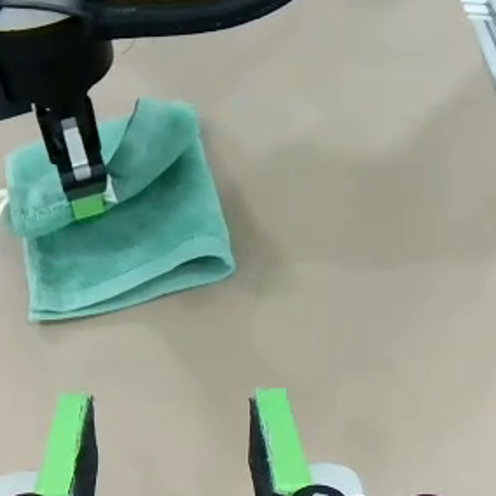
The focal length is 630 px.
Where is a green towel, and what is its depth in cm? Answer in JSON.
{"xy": [158, 243], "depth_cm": 49.3}
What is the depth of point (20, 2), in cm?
28.3
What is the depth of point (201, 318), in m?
0.463
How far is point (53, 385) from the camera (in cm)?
44.8
